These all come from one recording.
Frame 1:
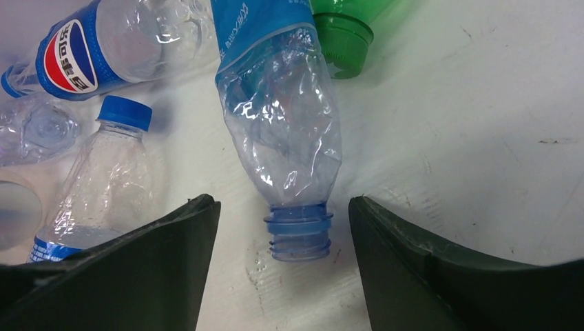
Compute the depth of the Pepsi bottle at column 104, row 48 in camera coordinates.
About 0.183 m.
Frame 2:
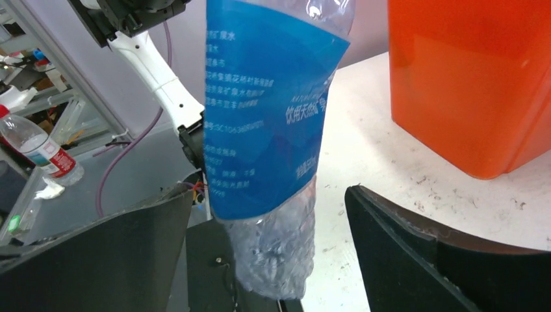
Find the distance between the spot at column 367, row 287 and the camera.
About 0.118 m.
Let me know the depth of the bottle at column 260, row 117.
About 0.079 m.
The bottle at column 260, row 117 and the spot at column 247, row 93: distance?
About 0.008 m.
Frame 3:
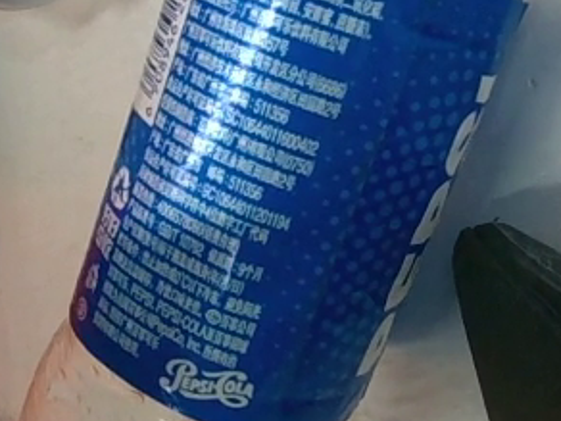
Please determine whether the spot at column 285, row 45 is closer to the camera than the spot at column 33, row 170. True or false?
True.
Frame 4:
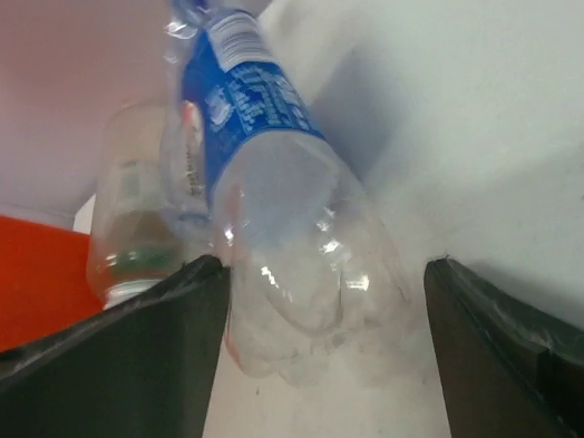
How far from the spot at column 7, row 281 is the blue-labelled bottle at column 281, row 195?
About 0.247 m.
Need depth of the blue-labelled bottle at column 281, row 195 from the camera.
About 0.144 m.
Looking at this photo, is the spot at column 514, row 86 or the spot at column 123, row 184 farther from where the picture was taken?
The spot at column 123, row 184.
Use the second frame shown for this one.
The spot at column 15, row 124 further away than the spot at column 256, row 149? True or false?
True.
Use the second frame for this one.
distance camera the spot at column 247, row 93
About 0.075 m.
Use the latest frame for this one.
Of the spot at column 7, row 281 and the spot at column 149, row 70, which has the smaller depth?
The spot at column 7, row 281.
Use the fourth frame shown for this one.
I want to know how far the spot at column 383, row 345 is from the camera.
About 0.172 m.
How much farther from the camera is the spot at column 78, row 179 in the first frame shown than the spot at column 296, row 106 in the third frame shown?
0.070 m.
